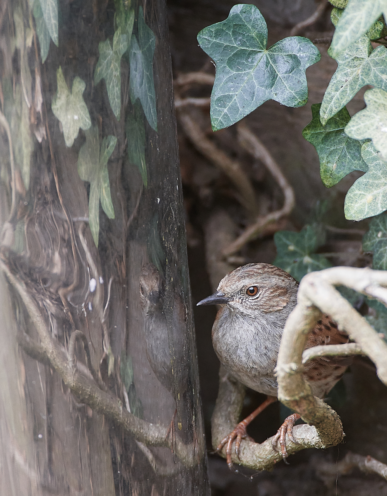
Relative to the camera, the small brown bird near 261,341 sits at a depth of 25.7 cm.
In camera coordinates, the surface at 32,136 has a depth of 18.1 cm.
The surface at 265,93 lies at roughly 22.2 cm from the camera.
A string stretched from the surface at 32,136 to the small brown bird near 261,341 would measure 12.1 cm.
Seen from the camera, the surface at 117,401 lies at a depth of 19.0 cm.
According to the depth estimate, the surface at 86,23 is 18.4 cm from the camera.
